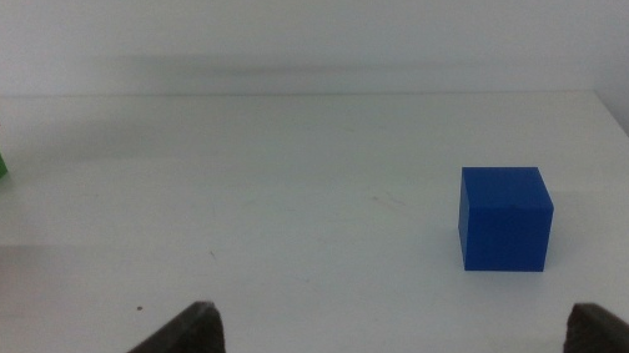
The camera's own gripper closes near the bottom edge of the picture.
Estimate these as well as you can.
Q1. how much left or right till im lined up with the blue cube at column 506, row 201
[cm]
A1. 7.9 to the right

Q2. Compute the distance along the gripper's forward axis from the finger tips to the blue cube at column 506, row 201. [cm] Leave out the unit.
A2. 22.6

